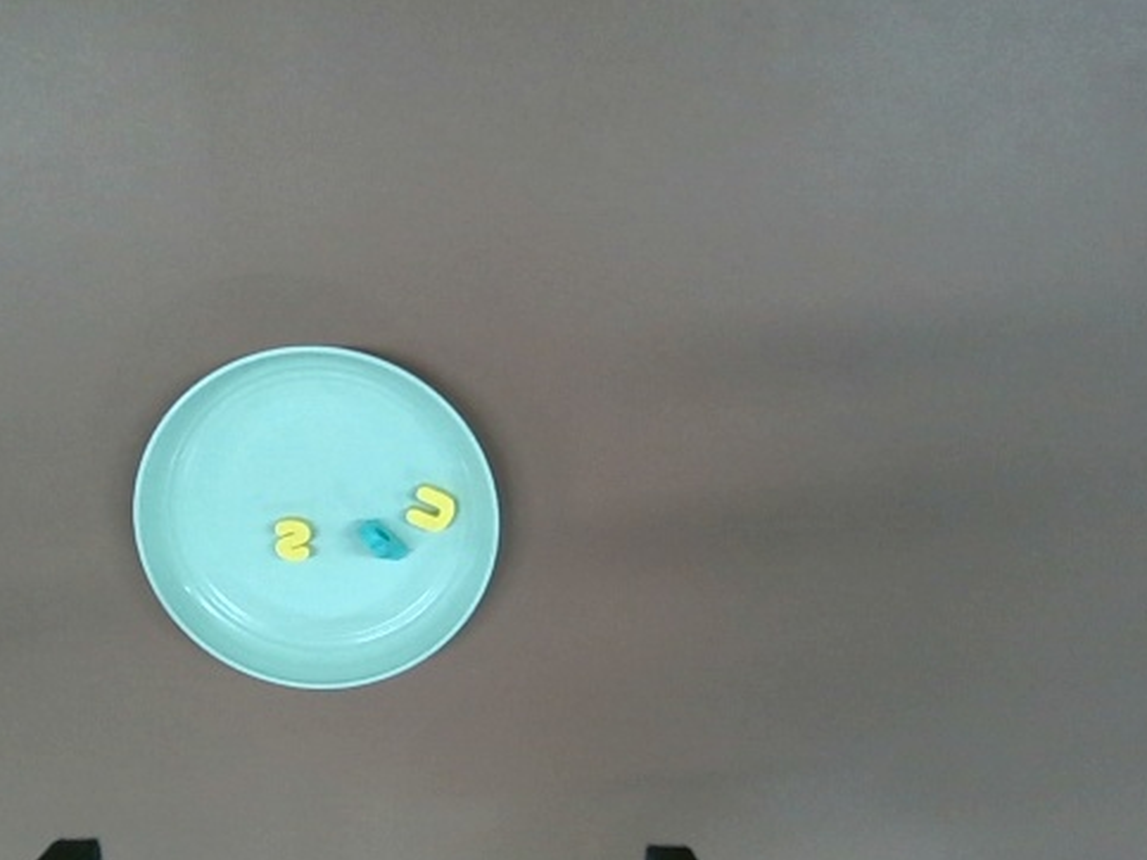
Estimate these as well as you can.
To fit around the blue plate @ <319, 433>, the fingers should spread 19.6 cm.
